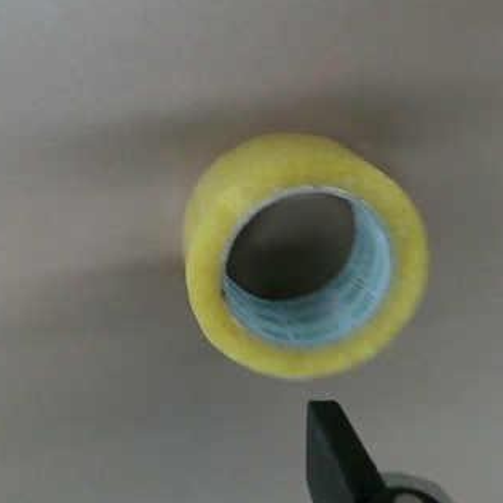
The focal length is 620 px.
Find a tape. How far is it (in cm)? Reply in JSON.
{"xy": [313, 334], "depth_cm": 29.3}
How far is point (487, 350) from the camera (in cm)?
34.3
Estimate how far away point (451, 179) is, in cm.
31.6
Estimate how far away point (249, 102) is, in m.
0.303
